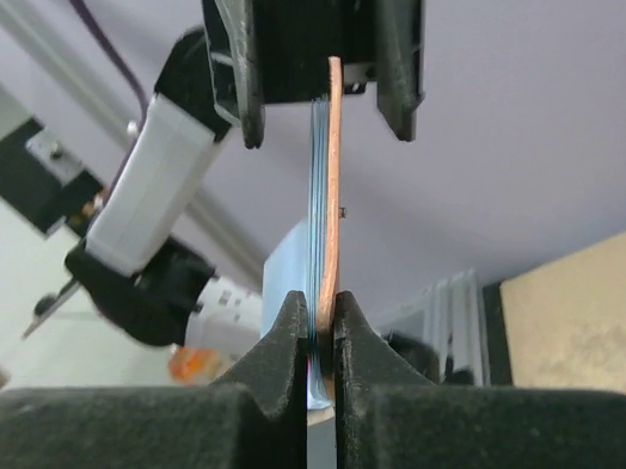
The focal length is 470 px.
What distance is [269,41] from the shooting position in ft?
0.704

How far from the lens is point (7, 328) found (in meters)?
2.470

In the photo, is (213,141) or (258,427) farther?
(213,141)

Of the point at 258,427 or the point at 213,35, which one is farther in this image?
the point at 213,35

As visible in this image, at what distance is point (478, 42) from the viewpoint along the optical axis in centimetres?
54.8

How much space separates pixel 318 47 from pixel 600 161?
518mm

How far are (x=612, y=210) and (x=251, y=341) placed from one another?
50.4cm

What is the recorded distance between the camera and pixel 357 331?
0.105 meters

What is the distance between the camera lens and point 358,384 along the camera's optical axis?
75mm

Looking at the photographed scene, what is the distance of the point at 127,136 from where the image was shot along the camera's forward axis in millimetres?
705

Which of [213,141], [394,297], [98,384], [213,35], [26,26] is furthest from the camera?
[98,384]

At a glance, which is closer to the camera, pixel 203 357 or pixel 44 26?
pixel 44 26

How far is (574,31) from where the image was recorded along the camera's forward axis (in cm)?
51.7

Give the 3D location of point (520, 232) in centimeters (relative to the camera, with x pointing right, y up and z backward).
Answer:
(30.1, 0.3, -67.1)

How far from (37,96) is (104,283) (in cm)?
70.4

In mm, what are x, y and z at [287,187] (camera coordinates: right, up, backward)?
(-39, 71, -725)

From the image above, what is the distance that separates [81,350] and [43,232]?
181.8 centimetres

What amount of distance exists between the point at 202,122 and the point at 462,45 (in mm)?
368

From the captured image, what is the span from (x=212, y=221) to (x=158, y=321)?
338 millimetres

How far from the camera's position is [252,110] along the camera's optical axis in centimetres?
15.5

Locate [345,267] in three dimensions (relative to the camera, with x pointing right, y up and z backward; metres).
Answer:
(0.056, -0.057, -0.798)

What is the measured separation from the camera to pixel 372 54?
221 mm

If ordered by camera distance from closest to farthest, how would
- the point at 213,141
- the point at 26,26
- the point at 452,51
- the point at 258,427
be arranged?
the point at 258,427 → the point at 213,141 → the point at 452,51 → the point at 26,26
